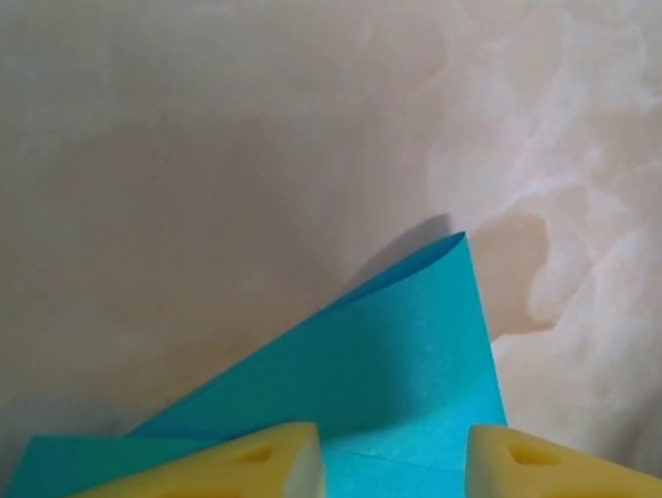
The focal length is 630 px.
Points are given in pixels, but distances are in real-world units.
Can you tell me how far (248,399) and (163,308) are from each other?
0.71 inches

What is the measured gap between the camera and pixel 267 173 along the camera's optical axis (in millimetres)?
82

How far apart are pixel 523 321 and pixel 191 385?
0.066 meters

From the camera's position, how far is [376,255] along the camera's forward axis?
95 mm

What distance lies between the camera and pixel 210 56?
2.91 inches

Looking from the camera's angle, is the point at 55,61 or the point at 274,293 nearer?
the point at 55,61

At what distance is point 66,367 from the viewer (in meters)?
0.074

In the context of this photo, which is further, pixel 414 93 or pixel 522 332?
pixel 522 332

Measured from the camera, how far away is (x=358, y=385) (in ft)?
0.316

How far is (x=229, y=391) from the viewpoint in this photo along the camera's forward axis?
85 millimetres

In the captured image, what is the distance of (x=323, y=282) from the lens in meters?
0.091

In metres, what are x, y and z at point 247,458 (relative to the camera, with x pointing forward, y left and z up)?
(0.081, 0.010, -0.026)

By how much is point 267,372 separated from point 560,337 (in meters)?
0.069

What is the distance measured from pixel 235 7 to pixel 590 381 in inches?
4.39

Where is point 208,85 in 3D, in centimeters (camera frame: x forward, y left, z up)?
(7.5, 1.4, 1.9)

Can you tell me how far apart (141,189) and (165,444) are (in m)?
0.032

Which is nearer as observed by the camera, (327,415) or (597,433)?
(327,415)

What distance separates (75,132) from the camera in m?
0.068

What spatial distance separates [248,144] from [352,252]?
0.90 inches

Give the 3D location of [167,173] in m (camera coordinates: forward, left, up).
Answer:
(0.075, 0.019, 0.009)

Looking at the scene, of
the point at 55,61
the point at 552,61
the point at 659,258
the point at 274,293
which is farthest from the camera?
the point at 659,258

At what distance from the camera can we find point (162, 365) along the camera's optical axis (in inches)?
3.15

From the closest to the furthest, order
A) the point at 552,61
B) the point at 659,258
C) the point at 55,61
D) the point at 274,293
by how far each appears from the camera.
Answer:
the point at 55,61 → the point at 274,293 → the point at 552,61 → the point at 659,258
